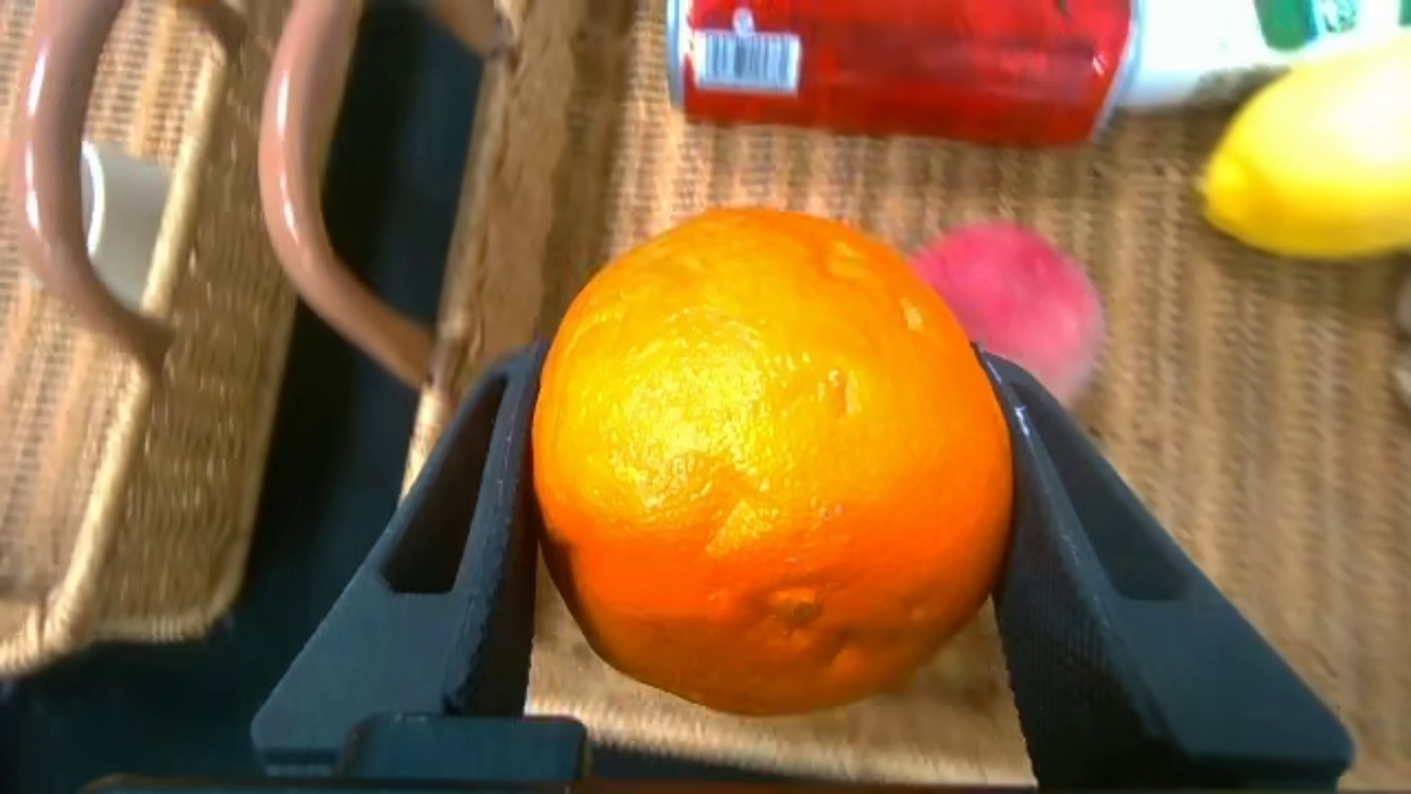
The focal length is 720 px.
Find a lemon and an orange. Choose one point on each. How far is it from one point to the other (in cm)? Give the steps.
Lemon: at (1312, 166), depth ≈ 21.8 cm
Orange: at (772, 453), depth ≈ 7.6 cm
Gap in the image plane ≈ 19.7 cm
Depth gap = 21.8 - 7.6 = 14.2 cm
Distance = sqrt(gap in the image plane^2 + depth gap^2) = sqrt(19.7^2 + 14.2^2) = 24.3 cm
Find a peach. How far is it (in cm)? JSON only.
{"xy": [1015, 298], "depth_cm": 20.1}
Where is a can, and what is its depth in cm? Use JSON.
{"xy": [894, 56], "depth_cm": 23.4}
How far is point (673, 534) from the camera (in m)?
0.078
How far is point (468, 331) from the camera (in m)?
0.216
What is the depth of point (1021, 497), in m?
0.092
